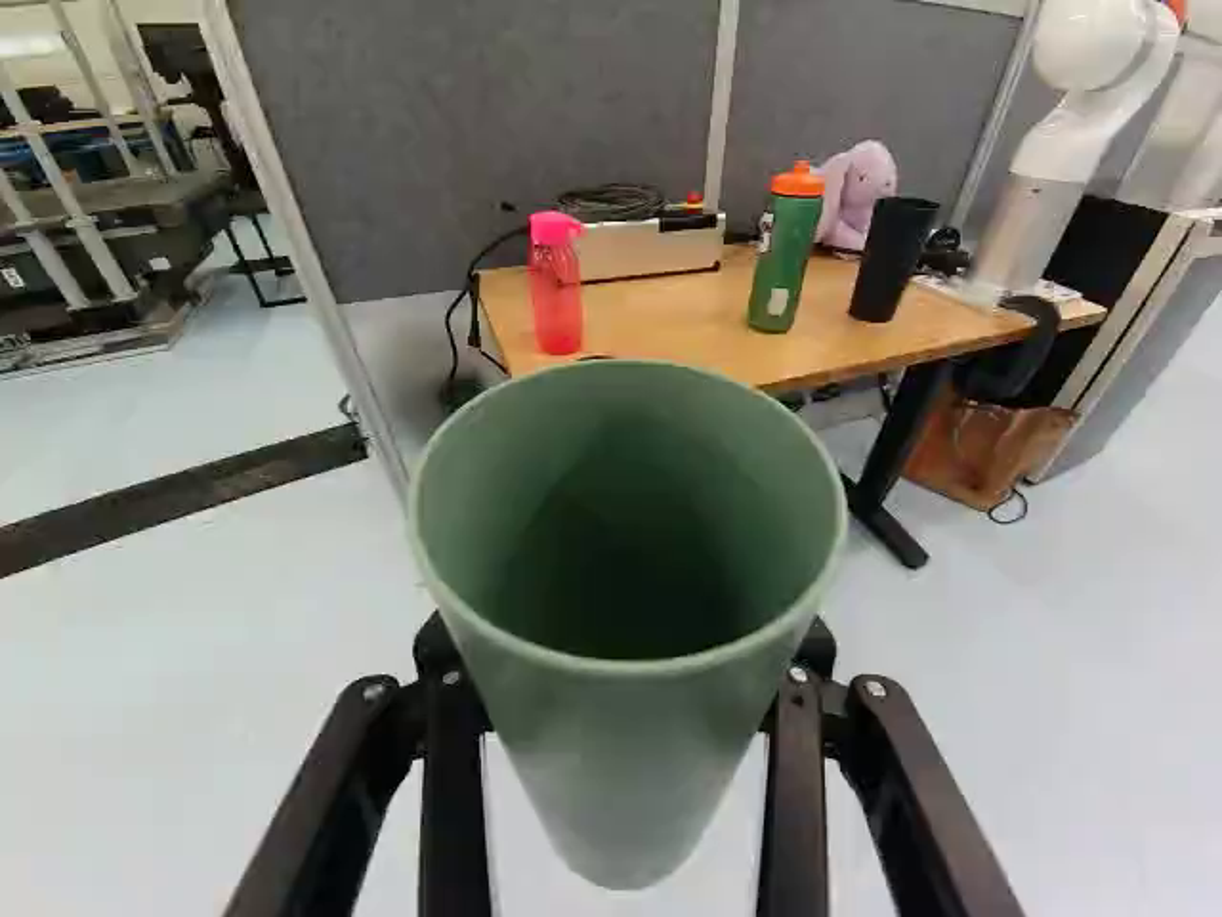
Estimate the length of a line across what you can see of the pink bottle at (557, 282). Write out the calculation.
Real size: about 6.8 cm
Opposite edges: (527, 282), (579, 282)
Size in the image = 579 - 527 = 52 px
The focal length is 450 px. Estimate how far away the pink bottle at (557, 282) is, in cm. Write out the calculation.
Depth = focal length * real size / size in the image = 450 * 6.8 / 52 = 58.8 cm
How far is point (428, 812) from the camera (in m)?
0.090
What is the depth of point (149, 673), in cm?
100.9
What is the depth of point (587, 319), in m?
0.744
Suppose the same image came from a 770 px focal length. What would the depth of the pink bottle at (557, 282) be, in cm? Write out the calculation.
Depth = focal length * real size / size in the image = 770 * 6.8 / 52 = 100.7 cm
